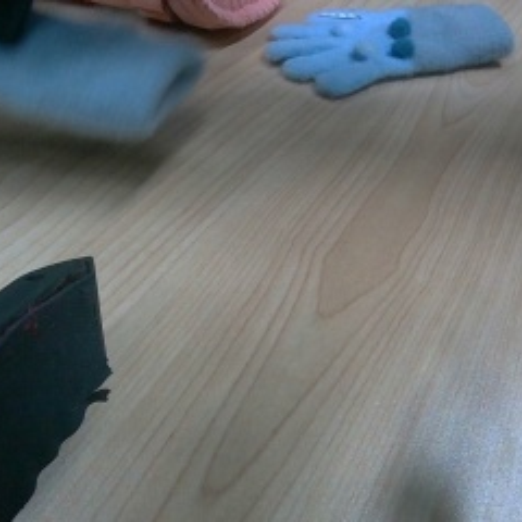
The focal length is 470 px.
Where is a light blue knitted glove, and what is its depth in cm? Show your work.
Location: (357, 48)
Edge pixels: (271, 60), (511, 36)
Span in pixels = sqrt((511 - 271)^2 + (60 - 36)^2) = 241 px
Physical span: about 13.2 cm
Distance = focal length * physical span / span in pixels = 470 * 13.2 / 241 = 25.7 cm
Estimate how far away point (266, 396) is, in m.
0.126
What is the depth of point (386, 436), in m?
0.121
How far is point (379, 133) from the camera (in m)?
0.212
